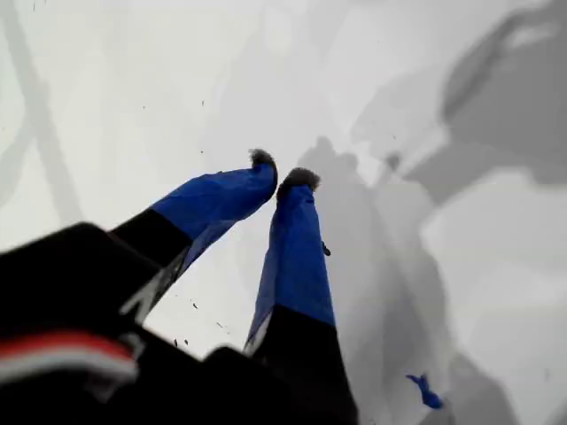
Estimate the distance that separates the point at column 517, row 408 and the point at column 522, row 136. I need it in millimeters. A rough figure will do.
Answer: A string stretched from the point at column 517, row 408 to the point at column 522, row 136 would measure 95 millimetres.
Is the point at column 552, row 144 nearer the camera than the point at column 390, row 310, or is it the reverse?
Answer: In the comparison between the point at column 552, row 144 and the point at column 390, row 310, the closer to the camera is the point at column 552, row 144.
Estimate the real-world distance between the point at column 508, row 387 and the point at column 404, row 156. I need it in millimeters. A rough figure will do.
Answer: The direct distance between the point at column 508, row 387 and the point at column 404, row 156 works out to 91 millimetres.
